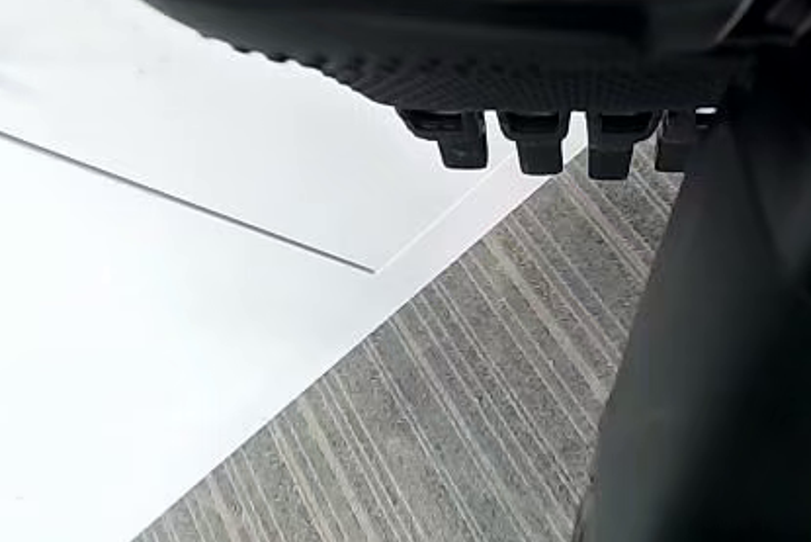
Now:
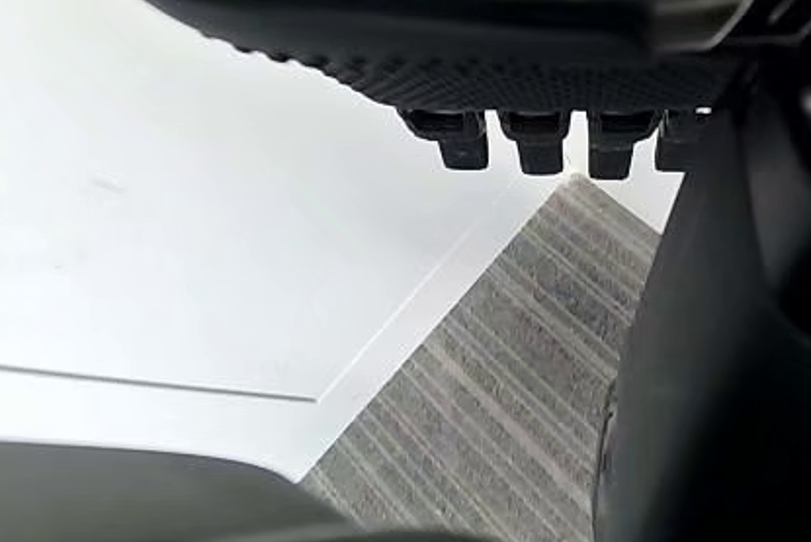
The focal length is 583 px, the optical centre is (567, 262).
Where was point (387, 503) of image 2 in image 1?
[428, 386]
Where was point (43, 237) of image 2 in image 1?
[125, 34]
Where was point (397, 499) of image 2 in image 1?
[437, 384]
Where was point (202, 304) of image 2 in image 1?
[273, 144]
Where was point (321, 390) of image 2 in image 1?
[378, 265]
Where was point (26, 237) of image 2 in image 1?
[108, 30]
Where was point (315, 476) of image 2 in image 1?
[364, 350]
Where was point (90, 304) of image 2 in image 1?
[167, 118]
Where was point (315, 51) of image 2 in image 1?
on the gripper
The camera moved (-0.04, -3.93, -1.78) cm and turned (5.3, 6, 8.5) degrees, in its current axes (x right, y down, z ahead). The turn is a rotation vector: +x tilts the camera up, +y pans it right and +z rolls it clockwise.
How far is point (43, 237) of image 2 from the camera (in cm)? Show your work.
In image 1: (125, 34)
Lens distortion: small
Without the rotation = (125, 34) rotated by (-5.3, -6, -8.5) degrees = (7, 152)
Parallax in y = 152 - 237 = -85 px
Pixels from centre = 152 - 262 = -110 px
Depth = (focal length * move down - pixels from centre * move ahead) / parallax = (583 * (-3.93) - (-110) * (-1.78)) / (-85) = (-2291.19 - 195.8) / (-85) = -2486.99 / (-85) = 29.3 cm
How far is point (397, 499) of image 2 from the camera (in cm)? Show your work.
In image 1: (437, 384)
Lens distortion: small
Without the rotation = (437, 384) rotated by (-5.3, -6, -8.5) degrees = (392, 470)
Parallax in y = 470 - 499 = -29 px
Pixels from centre = 470 - 262 = 208 px
Depth = (focal length * move down - pixels from centre * move ahead) / parallax = (583 * (-3.93) - 208 * (-1.78)) / (-29) = (-2291.19 - (-370.24)) / (-29) = -1920.95 / (-29) = 66.2 cm
